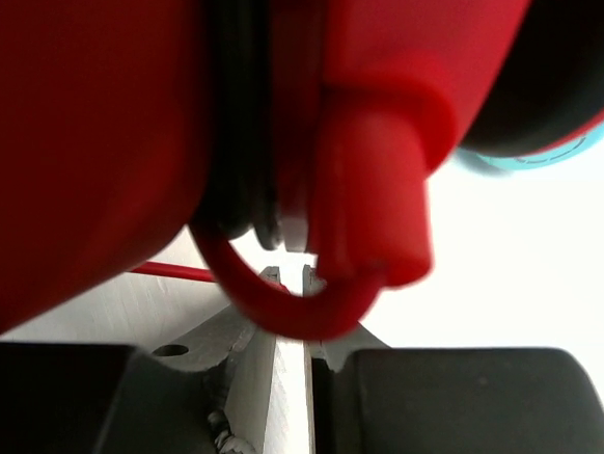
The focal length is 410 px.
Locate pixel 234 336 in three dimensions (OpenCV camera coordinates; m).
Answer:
(-0.014, 0.022, 0.081)

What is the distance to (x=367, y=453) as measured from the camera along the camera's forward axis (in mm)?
40

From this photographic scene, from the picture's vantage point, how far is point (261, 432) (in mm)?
105

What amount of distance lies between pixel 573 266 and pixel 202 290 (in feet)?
0.791

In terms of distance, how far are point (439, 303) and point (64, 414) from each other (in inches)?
7.36

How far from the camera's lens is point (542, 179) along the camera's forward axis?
0.902 ft

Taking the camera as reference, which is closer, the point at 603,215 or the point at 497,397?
the point at 497,397

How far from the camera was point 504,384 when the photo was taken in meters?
0.033

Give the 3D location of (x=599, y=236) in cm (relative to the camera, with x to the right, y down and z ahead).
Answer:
(21.4, 0.7, 28.7)

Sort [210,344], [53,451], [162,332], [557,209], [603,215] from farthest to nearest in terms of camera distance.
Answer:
[603,215], [557,209], [162,332], [210,344], [53,451]

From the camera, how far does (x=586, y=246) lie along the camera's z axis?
0.276 m

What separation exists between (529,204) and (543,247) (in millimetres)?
29

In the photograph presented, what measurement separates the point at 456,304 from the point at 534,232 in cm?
9.3

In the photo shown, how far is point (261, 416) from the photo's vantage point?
0.340 feet

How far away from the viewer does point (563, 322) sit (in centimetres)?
23.7

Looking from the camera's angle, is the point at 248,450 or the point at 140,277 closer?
the point at 248,450

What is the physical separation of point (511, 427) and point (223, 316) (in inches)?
2.82

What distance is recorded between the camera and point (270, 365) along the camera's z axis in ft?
0.429

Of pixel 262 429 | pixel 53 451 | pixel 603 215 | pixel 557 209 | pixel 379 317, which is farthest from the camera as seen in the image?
pixel 603 215

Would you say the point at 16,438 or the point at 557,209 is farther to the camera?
the point at 557,209

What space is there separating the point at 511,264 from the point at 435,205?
0.199 ft

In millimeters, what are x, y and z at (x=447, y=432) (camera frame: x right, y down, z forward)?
(11, 16, 31)

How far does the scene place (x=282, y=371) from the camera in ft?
0.491
